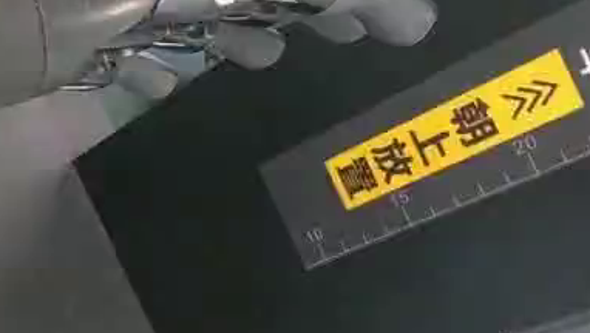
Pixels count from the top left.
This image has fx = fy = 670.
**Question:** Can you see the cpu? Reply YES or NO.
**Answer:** NO

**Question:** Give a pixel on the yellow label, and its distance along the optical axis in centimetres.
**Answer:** column 454, row 130, 25 centimetres

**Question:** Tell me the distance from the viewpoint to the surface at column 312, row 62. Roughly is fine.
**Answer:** 27 centimetres

